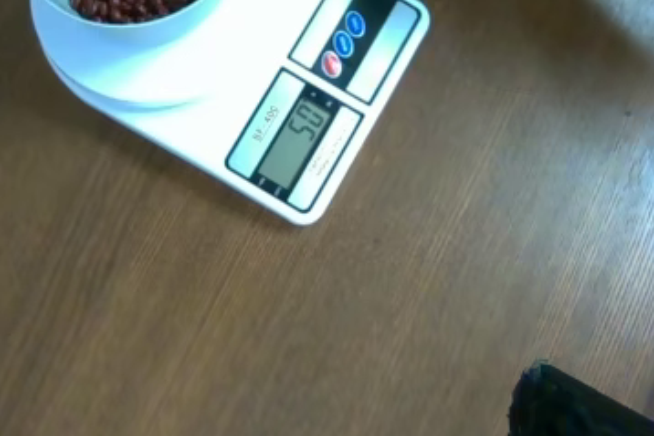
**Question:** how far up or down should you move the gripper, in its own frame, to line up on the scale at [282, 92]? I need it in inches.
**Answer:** down by 1.2

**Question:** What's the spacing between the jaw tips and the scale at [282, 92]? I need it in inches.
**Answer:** 10.3

